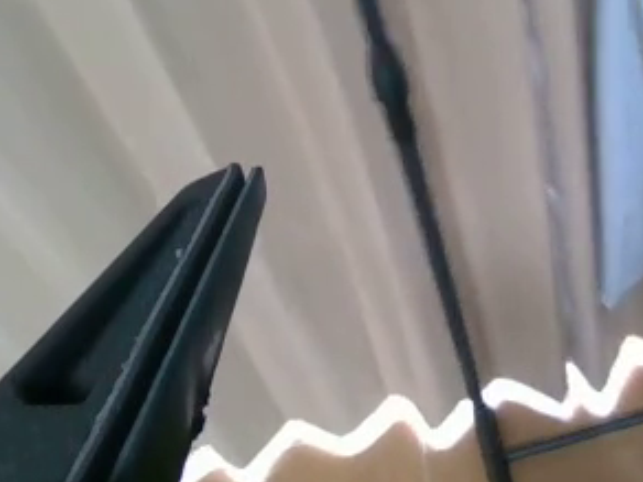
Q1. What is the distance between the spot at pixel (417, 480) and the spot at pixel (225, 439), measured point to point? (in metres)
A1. They're about 0.35 m apart.

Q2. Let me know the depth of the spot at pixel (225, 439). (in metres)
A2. Approximately 1.35 m.

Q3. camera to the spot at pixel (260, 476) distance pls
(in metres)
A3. It's 1.42 m away.

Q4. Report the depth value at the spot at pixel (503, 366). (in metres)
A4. 1.31 m from the camera.

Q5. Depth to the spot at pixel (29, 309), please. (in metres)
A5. Around 1.10 m.

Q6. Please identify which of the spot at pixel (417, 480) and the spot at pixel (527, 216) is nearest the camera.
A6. Looks like the spot at pixel (527, 216).

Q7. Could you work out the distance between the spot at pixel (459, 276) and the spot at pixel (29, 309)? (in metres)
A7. Around 0.62 m.

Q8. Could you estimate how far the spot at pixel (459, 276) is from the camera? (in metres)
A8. Roughly 1.17 m from the viewpoint.

